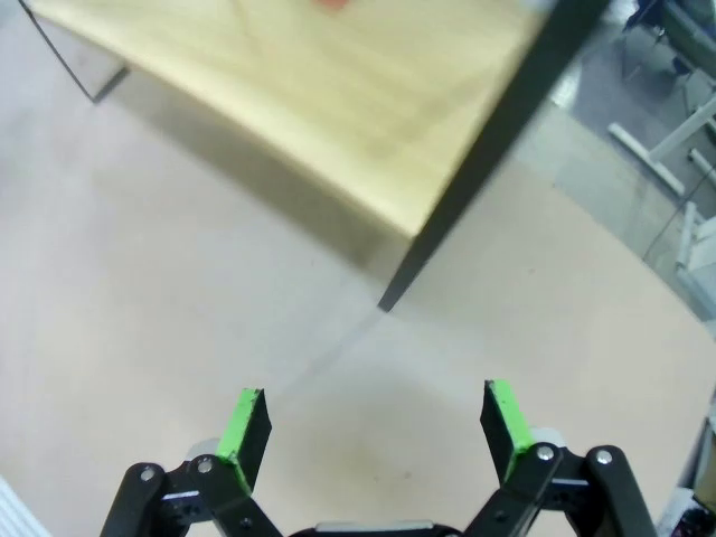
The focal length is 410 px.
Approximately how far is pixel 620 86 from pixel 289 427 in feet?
6.600

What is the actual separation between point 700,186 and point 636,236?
2.257ft

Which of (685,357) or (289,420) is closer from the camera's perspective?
(289,420)

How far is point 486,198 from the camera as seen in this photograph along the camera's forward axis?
1.185 feet

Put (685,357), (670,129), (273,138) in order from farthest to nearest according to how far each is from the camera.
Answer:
(670,129)
(685,357)
(273,138)

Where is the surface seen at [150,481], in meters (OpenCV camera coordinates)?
(-0.053, 0.051, 0.084)

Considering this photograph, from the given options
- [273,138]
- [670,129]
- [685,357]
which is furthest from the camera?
[670,129]

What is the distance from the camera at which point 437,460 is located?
0.306 m

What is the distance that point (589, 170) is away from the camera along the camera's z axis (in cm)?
131.9

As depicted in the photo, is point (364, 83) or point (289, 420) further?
point (289, 420)

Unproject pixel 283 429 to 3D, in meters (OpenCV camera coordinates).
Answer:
(-0.060, 0.121, 0.305)

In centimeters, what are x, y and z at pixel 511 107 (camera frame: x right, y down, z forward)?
(3.2, -3.6, 7.5)

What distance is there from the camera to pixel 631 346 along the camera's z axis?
33.7 cm

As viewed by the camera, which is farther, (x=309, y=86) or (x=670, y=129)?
(x=670, y=129)

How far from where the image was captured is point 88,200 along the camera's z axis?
337mm

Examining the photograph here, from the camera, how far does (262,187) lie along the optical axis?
0.349m

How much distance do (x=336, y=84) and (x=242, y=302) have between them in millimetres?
200

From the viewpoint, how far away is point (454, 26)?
205 millimetres

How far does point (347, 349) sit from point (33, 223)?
359mm

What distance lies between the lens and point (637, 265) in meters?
0.357

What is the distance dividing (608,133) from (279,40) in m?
1.674

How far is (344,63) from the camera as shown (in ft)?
0.633

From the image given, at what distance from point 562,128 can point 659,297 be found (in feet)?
4.133
